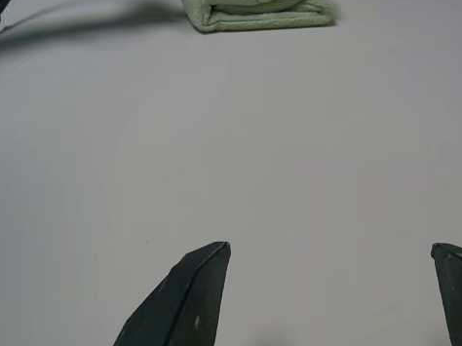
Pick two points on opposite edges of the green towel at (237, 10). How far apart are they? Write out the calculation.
Actual size ≈ 17.6 cm
Endpoints: (185, 10), (335, 10)
Apparent size = 335 - 185 = 150 px
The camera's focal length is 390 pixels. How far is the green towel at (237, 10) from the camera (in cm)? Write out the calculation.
Distance from the camera = focal length × actual size / apparent size = 390 × 17.6 / 150 = 45.8 cm
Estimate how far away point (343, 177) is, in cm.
23.9
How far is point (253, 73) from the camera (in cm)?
34.8
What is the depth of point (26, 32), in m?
0.402
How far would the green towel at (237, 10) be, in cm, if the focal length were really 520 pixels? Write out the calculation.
Distance from the camera = focal length × actual size / apparent size = 520 × 17.6 / 150 = 61.0 cm
